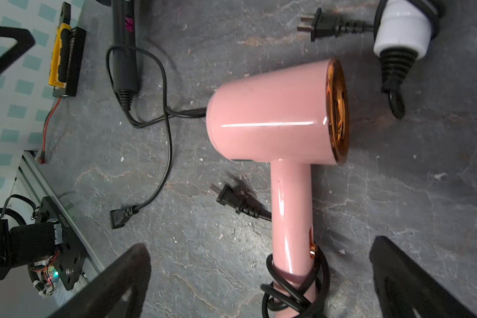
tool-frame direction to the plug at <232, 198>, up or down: Down.
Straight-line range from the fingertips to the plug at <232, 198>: 13.9 cm.
